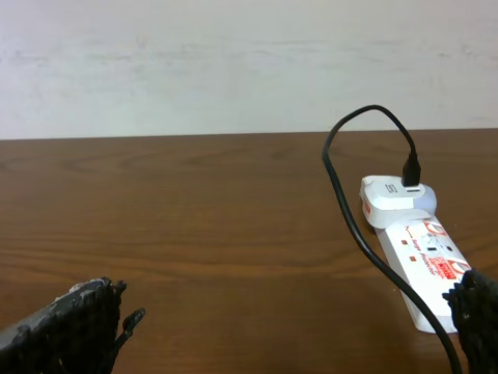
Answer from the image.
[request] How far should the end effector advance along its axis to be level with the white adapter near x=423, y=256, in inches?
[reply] 7.0 in in the pointing direction.
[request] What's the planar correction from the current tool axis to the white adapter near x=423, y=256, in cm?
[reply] It's 12.9 cm right and 11.2 cm down in the gripper's frame.
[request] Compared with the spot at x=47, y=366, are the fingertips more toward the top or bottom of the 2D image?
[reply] The fingertips are nearer the top of the 2D image than the spot at x=47, y=366.
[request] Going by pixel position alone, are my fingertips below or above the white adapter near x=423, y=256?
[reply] The fingertips appear below the white adapter near x=423, y=256 in the picture.
